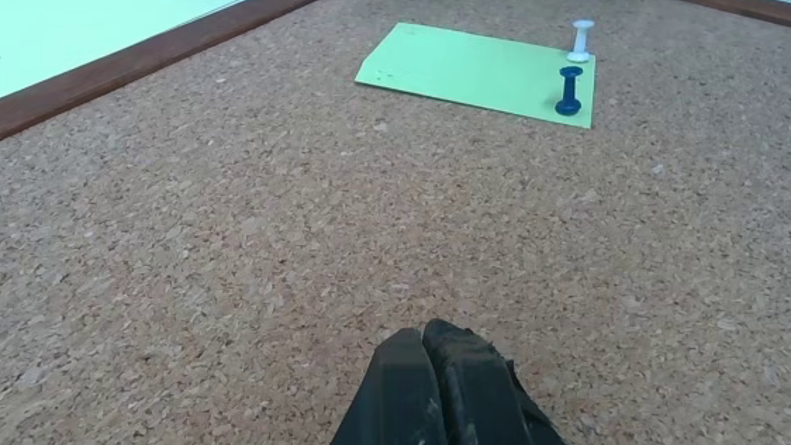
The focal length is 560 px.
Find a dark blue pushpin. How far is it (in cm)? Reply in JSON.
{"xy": [569, 104], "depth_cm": 16.3}
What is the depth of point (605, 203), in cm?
13.6
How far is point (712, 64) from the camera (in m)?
0.187
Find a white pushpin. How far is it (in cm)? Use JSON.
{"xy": [579, 55], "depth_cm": 18.6}
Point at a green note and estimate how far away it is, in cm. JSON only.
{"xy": [487, 72], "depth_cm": 17.9}
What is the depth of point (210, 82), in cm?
17.2
